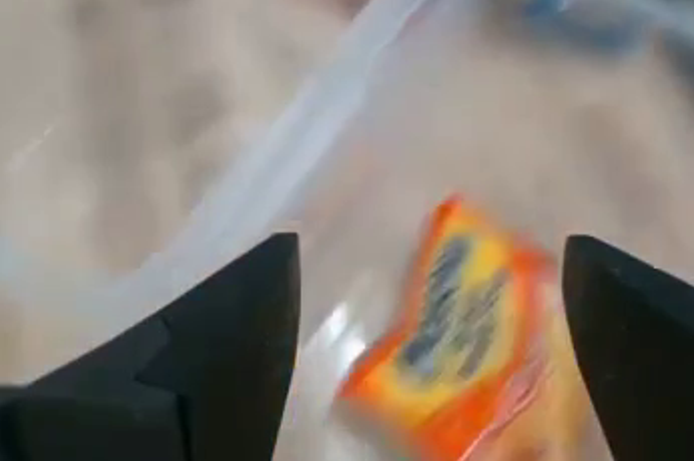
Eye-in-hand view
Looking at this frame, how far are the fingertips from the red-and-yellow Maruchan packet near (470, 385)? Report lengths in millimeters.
198 millimeters
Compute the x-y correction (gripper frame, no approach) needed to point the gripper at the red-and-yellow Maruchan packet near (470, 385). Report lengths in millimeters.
right: 32 millimeters and down: 141 millimeters
